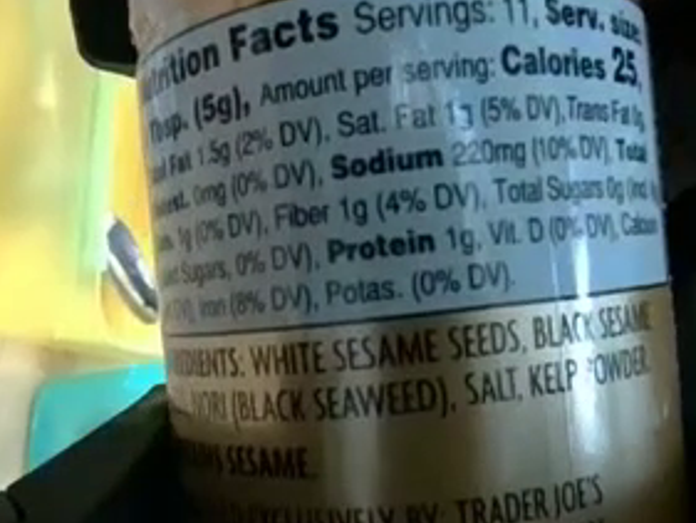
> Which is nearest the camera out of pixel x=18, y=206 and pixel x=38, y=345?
pixel x=18, y=206
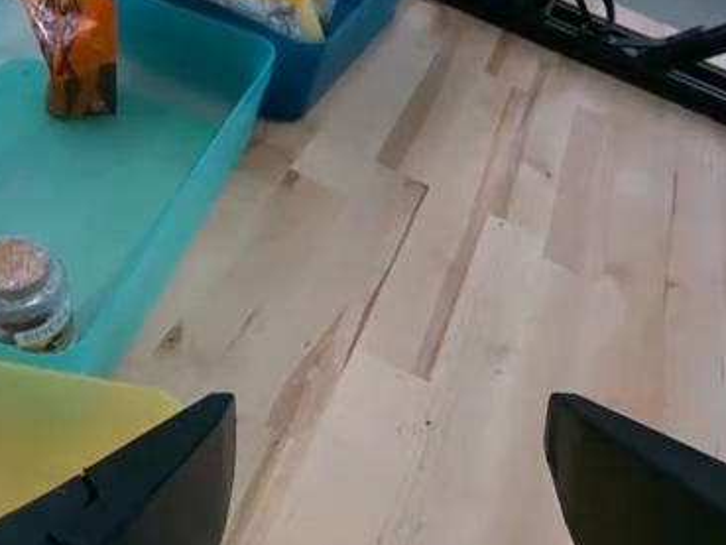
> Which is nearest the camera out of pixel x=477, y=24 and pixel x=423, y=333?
pixel x=423, y=333
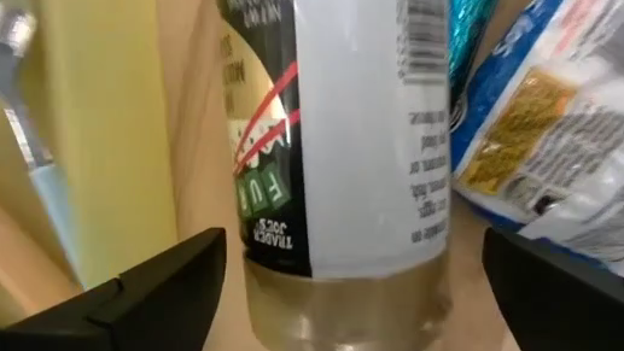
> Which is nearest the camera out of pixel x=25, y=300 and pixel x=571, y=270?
pixel x=571, y=270
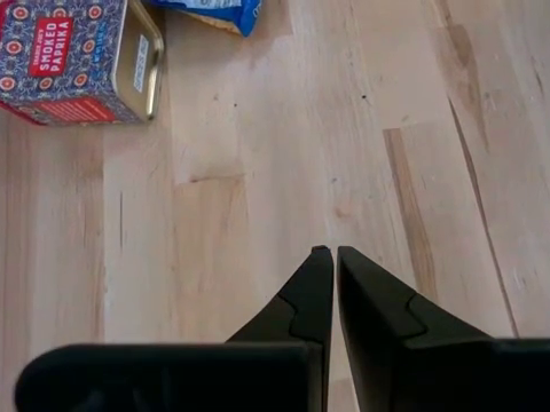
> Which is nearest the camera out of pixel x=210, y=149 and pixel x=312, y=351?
pixel x=312, y=351
